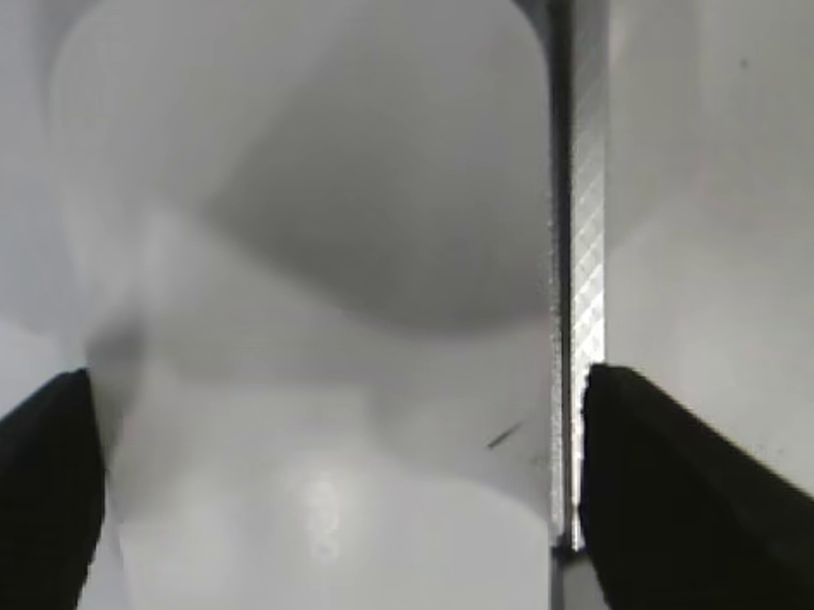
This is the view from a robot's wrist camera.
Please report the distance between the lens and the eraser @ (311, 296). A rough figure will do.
11 centimetres
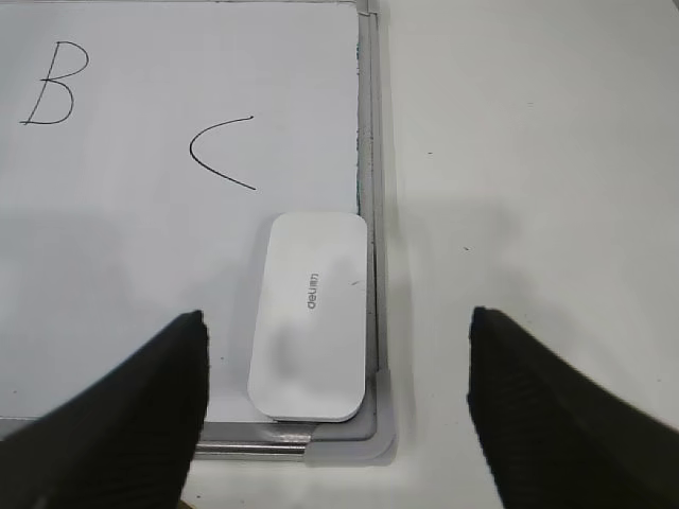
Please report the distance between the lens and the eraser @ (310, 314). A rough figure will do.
29 centimetres
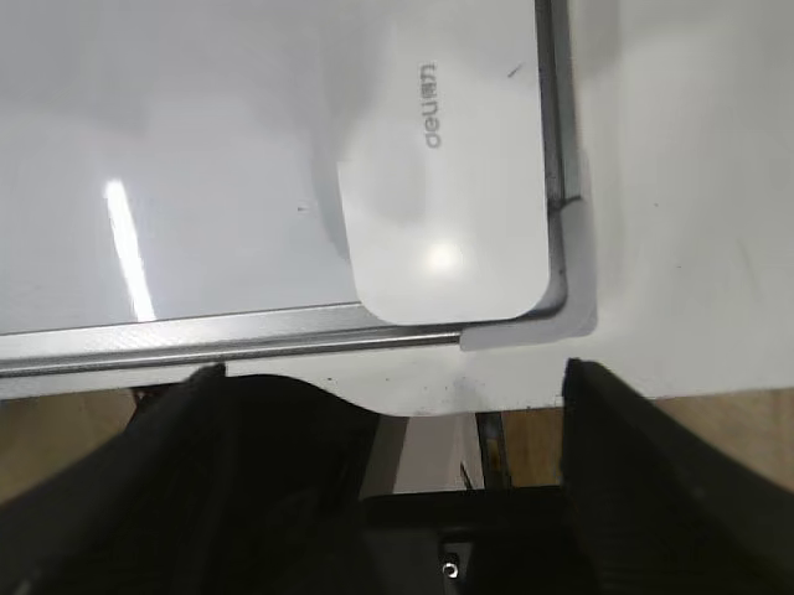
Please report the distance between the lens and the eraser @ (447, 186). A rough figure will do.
18 centimetres
